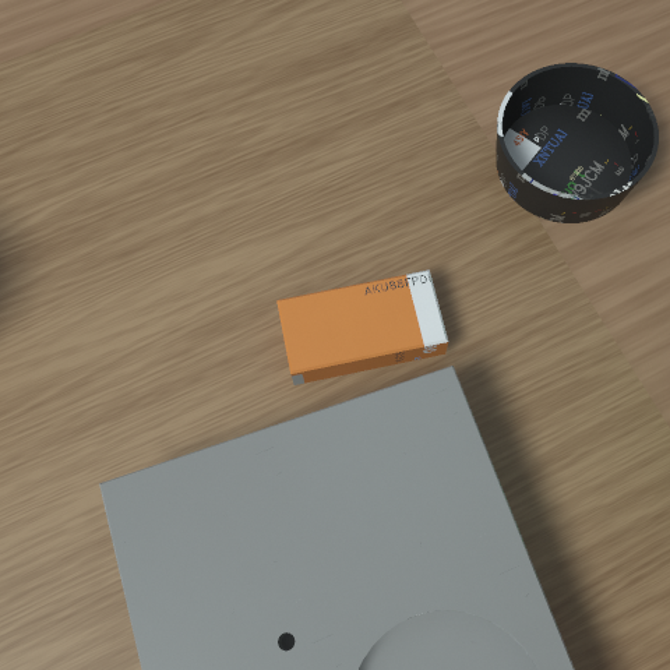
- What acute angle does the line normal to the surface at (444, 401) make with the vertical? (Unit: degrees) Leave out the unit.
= 0
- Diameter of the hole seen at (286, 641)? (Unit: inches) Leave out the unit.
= 0.2
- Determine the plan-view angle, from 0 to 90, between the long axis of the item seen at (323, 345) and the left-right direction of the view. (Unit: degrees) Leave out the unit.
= 11
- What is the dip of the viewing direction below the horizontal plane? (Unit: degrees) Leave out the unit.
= 69
